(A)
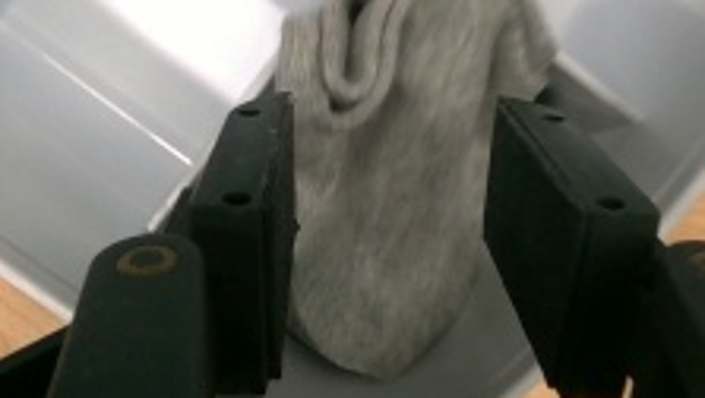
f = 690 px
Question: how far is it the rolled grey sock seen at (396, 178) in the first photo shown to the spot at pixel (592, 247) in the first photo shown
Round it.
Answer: Around 0.06m, point to point.

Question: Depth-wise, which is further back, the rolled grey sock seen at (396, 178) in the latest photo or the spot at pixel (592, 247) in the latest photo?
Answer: The rolled grey sock seen at (396, 178) in the latest photo.

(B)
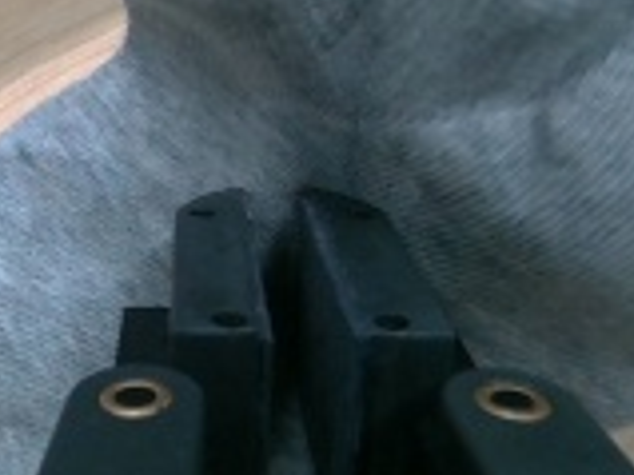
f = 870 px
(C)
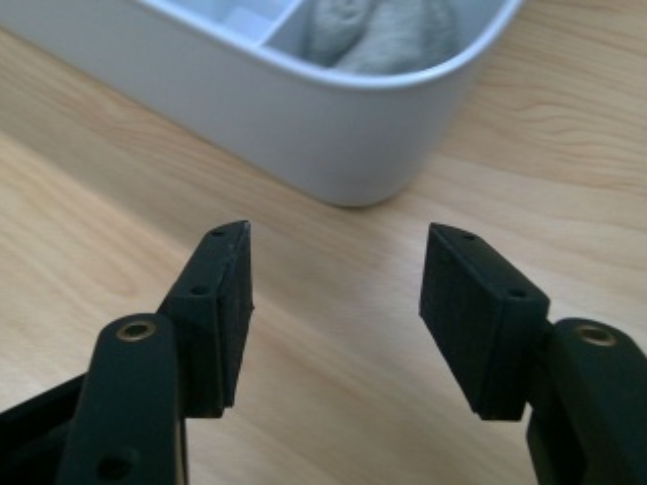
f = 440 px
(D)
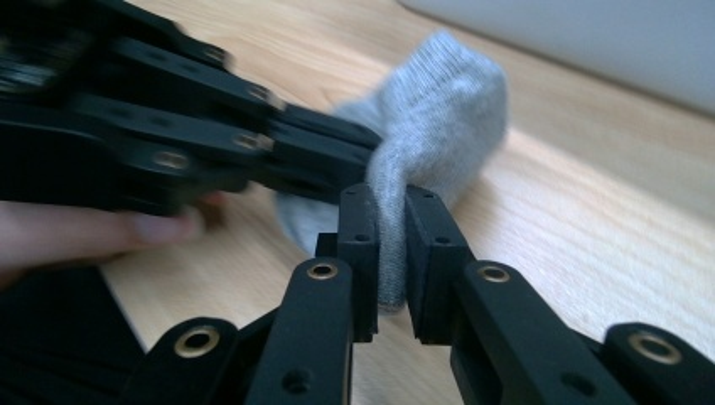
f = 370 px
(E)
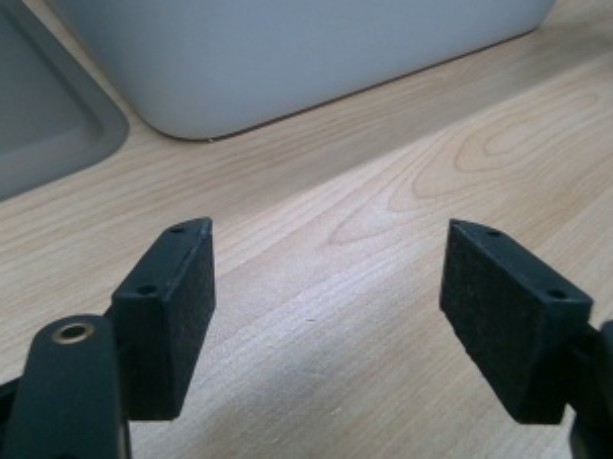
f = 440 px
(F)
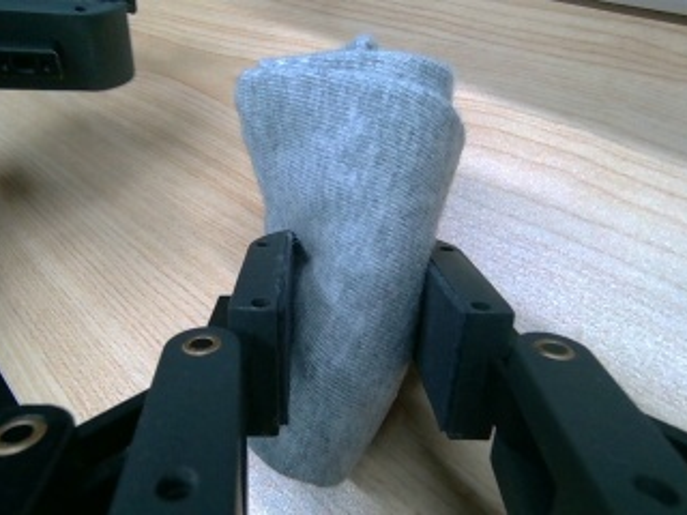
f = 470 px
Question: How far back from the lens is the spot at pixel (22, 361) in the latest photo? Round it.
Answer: Estimated at 0.15m.

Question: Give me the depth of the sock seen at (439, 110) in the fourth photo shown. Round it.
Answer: Somewhere near 0.09m.

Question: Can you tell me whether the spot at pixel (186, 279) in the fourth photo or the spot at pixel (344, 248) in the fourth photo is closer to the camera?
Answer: The spot at pixel (344, 248) in the fourth photo is in front.

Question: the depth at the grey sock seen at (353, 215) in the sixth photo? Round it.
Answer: 0.08m from the camera.

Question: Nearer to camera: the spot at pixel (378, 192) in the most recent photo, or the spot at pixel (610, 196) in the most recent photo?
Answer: The spot at pixel (378, 192) in the most recent photo sits closer.

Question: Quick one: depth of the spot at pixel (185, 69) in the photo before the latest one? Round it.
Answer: Its depth is about 0.17m.

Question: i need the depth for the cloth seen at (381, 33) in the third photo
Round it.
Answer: It's about 0.15m away.

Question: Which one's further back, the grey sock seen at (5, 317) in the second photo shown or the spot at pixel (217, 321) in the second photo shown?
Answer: That's the grey sock seen at (5, 317) in the second photo shown.

